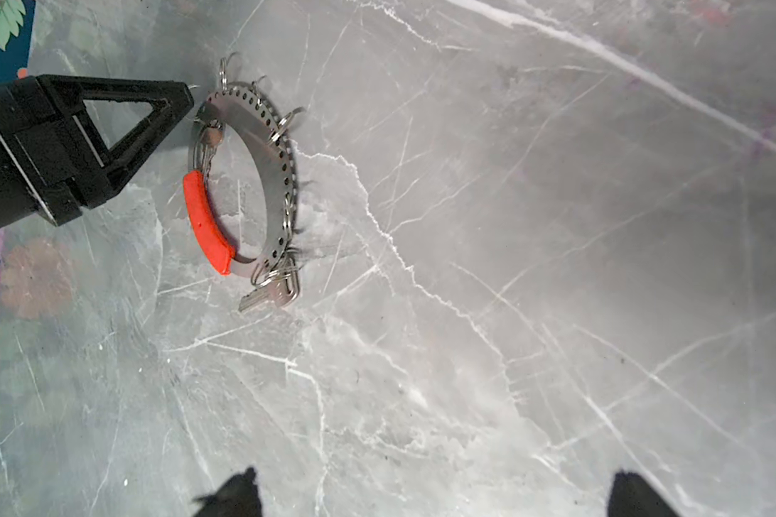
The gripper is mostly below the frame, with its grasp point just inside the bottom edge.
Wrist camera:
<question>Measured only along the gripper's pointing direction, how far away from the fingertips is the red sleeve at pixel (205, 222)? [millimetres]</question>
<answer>In the gripper's forward direction, the gap from the tips to the red sleeve at pixel (205, 222) measures 213 mm.</answer>
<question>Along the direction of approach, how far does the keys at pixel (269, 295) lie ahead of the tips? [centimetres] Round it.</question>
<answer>The approach depth from the fingertips to the keys at pixel (269, 295) is about 16 cm.</answer>
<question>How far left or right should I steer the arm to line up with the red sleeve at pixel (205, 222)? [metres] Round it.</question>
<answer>To line the gripper up with the red sleeve at pixel (205, 222), it needs to move 0.14 m to the left.</answer>
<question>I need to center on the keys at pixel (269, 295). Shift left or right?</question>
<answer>To bring the tool in line with the keys at pixel (269, 295), nudge it left.</answer>
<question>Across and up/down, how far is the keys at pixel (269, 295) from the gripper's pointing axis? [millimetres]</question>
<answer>The sideways and vertical offset from the gripper's axis to the keys at pixel (269, 295) is 89 mm to the left and 68 mm down.</answer>
